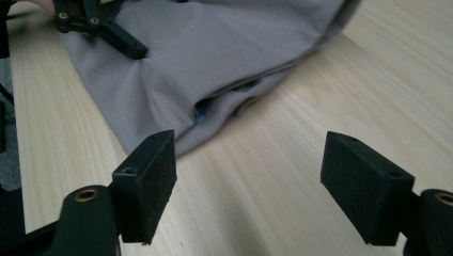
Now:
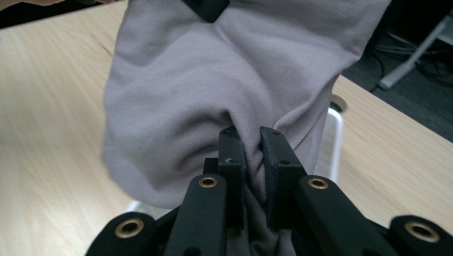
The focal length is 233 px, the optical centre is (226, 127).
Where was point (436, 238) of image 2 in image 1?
on the gripper
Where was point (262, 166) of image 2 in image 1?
moved
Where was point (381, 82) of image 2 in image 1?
out of view
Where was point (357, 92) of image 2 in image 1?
out of view
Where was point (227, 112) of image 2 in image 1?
moved
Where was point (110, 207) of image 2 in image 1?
out of view
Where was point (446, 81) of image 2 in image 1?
out of view
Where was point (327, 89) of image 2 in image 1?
moved
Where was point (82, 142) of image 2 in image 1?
[241, 187]
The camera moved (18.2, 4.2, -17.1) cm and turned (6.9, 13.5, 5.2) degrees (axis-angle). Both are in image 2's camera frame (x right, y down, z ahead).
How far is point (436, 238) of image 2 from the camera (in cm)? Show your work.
In image 1: it moves with the camera, so can't triangulate
Depth by eye: about 5.2 cm
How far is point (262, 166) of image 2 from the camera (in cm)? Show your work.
In image 1: it moved, so can't triangulate
Depth by eye: about 9.2 cm
